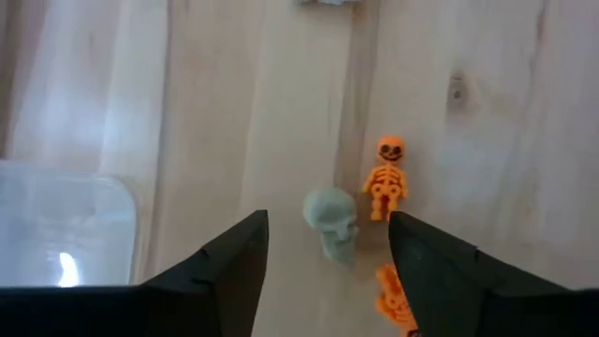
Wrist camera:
farther item, the orange skeleton at 386,178 vs the spot at 234,82: The spot at 234,82.
farther from lens, the spot at 59,131 or the grey-green skull at 334,225: The spot at 59,131.
distance from camera to the spot at 416,74: 0.130 m.
more distant of the spot at 249,281 / the spot at 226,205: The spot at 226,205.
